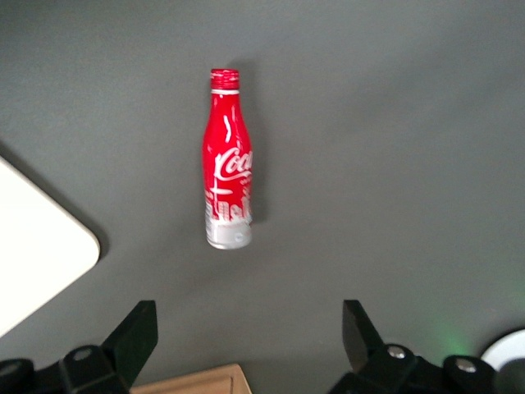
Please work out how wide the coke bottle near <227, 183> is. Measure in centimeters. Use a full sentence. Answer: To fit around the coke bottle near <227, 183>, the fingers should spread 5.0 centimeters.
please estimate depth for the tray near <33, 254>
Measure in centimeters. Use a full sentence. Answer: Seen from the camera, the tray near <33, 254> lies at a depth of 38.2 centimeters.
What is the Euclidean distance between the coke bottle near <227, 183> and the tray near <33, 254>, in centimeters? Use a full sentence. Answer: The Euclidean distance from the coke bottle near <227, 183> to the tray near <33, 254> measures 26.7 centimeters.
